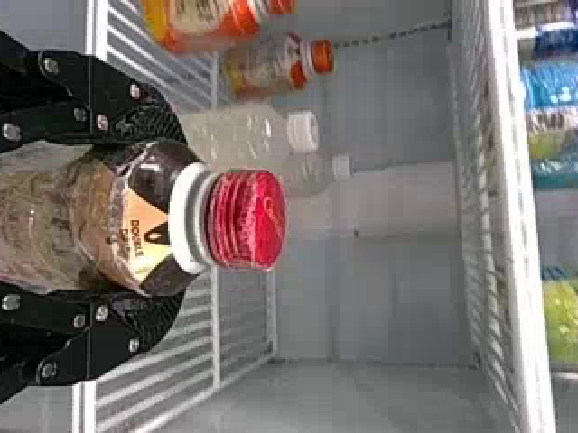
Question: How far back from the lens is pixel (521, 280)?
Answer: Estimated at 0.191 m.

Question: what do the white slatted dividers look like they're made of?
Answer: white-coated metal wire

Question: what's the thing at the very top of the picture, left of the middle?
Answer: a bottle with an orange label and cap

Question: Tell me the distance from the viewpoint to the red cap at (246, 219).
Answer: About 0.143 m.

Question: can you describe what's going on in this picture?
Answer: a black gripper is holding a dark-labelled bottle with a red cap in front of what looks like a fridge or cooler shelf, seen sideways. a few other bottles, some clear and some with orange tops, sit behind it between white wire dividers. there are more colourful packages along the right edge.

